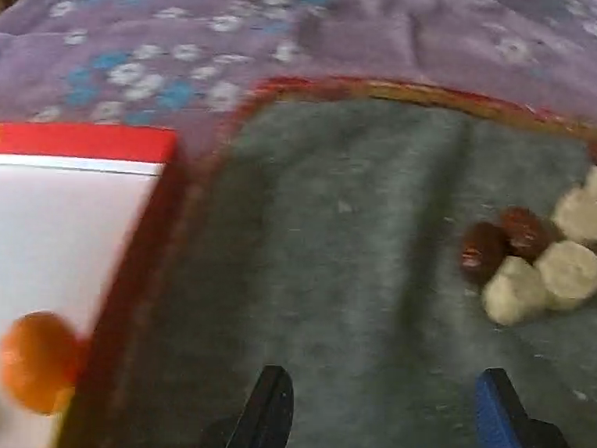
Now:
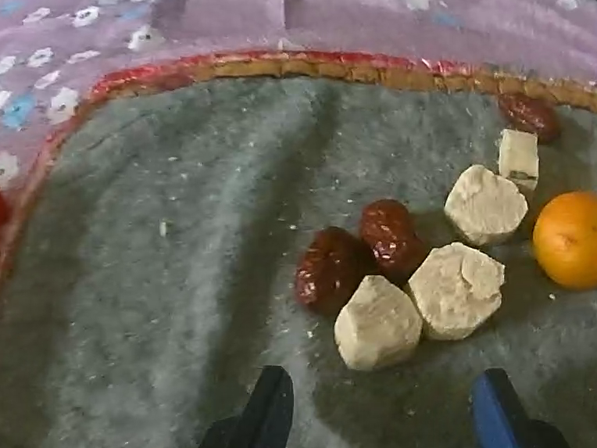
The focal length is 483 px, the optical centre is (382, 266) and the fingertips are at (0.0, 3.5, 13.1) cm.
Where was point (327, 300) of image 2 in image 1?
[484, 270]
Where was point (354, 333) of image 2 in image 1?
[509, 293]
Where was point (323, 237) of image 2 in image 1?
[479, 227]
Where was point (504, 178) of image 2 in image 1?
[596, 201]
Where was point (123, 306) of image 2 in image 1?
[313, 262]
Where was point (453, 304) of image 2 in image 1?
[569, 281]
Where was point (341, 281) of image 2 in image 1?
[492, 258]
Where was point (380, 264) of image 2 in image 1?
[517, 250]
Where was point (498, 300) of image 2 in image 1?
out of view
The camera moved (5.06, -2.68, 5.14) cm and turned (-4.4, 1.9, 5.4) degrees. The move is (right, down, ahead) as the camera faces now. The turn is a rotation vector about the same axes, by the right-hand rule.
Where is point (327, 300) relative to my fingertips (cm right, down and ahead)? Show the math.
In image 1: (484, 270)
Lens distortion: small
With the camera's turn undone = (484, 270) rotated by (4.4, -1.9, -5.4) degrees = (466, 224)
Parallax in x = 466 - 327 = 139 px
Pixels from centre = 466 - 382 = 84 px
Depth = (focal length × move right - pixels from centre × move ahead) / parallax = (483 × 5.06 - 84 × 5.14) / 139 = (2443.98 - 431.76) / 139 = 2012.22 / 139 = 14.5 cm
Right of the camera = (x - centre x) × depth / focal length = (327 - 382) × 14.5 / 483 = -1.7 cm
Down from the camera = (y - centre y) × depth / focal length = (300 - 266) × 14.5 / 483 = 1.0 cm
From the fingertips = (right, down, depth) - fingertips = (-1.7, 1.0, 14.5) - (0.0, 3.5, 13.1) = (-1.7, -2.5, 1.4) cm
Between the fingers? no
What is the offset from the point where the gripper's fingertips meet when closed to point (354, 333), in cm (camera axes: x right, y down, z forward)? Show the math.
In image 1: (509, 293)
Lens distortion: small
With the camera's turn undone = (509, 293) rotated by (4.4, -1.9, -5.4) degrees = (492, 245)
Parallax in x = 492 - 354 = 138 px
Pixels from centre = 492 - 382 = 110 px
Depth = (focal length × move right - pixels from centre × move ahead) / parallax = (483 × 5.06 - 110 × 5.14) / 138 = (2443.98 - 565.4) / 138 = 1878.58 / 138 = 13.6 cm
Right of the camera = (x - centre x) × depth / focal length = (354 - 382) × 13.6 / 483 = -0.8 cm
Down from the camera = (y - centre y) × depth / focal length = (333 - 266) × 13.6 / 483 = 1.9 cm
From the fingertips = (right, down, depth) - fingertips = (-0.8, 1.9, 13.6) - (0.0, 3.5, 13.1) = (-0.8, -1.6, 0.5) cm
Between the fingers? maybe
